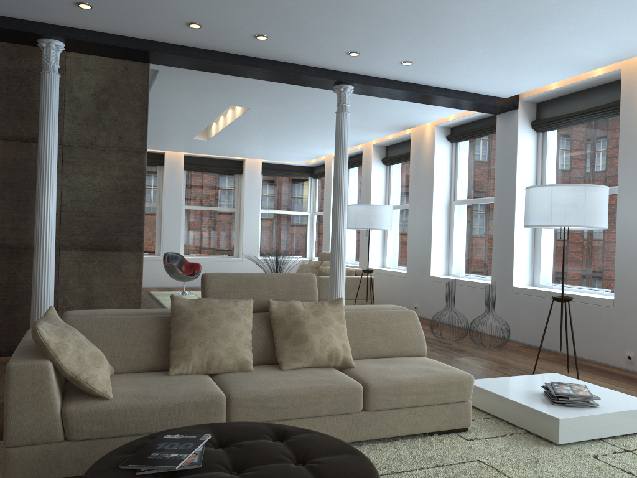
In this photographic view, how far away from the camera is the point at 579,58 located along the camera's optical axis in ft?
17.4

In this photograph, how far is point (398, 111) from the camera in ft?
25.1

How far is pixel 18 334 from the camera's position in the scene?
5.16 m

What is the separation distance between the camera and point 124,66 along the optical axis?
5.49 meters

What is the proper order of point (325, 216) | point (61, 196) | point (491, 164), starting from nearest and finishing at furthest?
point (61, 196)
point (491, 164)
point (325, 216)

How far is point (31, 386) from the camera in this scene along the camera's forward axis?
2.47 meters

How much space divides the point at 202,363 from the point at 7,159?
3.29 metres

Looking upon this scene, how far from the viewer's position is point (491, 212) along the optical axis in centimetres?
777

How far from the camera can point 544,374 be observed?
14.1ft

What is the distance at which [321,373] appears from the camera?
3272 millimetres

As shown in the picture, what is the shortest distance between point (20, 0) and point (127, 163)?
5.49 feet

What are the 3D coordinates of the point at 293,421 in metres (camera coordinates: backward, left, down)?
(-2.97, 0.13, 0.98)

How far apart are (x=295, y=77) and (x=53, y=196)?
2677 millimetres

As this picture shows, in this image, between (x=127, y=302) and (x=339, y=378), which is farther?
(x=127, y=302)

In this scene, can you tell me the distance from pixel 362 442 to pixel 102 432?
1.43 m

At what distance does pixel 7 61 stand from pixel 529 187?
194 inches

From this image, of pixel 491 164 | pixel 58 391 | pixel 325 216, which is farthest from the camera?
pixel 325 216

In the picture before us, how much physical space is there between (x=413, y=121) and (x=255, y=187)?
5628 mm

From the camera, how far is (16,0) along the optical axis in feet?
14.3

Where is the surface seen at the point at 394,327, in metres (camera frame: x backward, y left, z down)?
(-3.87, -0.53, 0.62)

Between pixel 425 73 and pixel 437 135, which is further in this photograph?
pixel 437 135

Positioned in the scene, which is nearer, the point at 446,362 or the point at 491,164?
the point at 446,362

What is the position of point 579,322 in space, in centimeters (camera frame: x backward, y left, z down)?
(-593, -281, 89)
